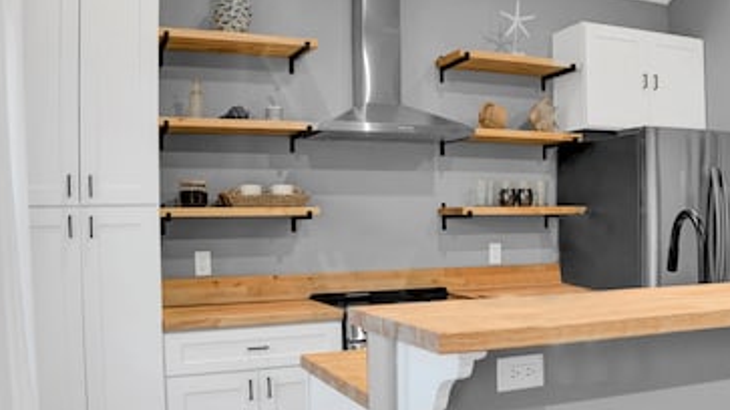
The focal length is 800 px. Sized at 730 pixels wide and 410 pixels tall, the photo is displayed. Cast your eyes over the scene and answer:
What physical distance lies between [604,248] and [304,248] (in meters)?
1.63

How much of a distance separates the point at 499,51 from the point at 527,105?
0.37 meters

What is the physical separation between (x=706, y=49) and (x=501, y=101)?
132 centimetres

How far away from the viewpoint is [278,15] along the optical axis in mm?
4167

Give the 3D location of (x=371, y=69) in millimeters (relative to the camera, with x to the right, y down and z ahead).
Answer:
(38, -685, 4114)

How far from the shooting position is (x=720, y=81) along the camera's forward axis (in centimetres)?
461

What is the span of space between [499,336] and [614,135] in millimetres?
3174

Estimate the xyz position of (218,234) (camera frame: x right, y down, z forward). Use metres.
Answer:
(-0.71, 0.15, 4.01)

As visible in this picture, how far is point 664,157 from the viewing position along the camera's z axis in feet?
13.2

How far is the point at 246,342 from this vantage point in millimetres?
3398

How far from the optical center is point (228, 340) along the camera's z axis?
3.38 meters

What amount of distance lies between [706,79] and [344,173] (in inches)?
90.6

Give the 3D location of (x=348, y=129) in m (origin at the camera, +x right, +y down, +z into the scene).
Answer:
(-0.07, -0.35, 3.78)

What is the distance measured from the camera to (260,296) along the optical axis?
404cm

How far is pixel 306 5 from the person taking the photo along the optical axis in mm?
4215

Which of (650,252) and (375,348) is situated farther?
(650,252)

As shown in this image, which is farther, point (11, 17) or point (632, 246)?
point (632, 246)

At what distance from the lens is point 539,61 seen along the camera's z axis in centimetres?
434

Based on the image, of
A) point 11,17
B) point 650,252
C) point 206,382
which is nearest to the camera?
point 11,17

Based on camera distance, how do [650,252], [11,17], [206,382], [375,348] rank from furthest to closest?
[650,252] → [206,382] → [11,17] → [375,348]

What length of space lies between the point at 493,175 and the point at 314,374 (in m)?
2.67

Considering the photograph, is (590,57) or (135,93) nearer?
(135,93)

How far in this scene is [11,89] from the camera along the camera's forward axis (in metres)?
2.76
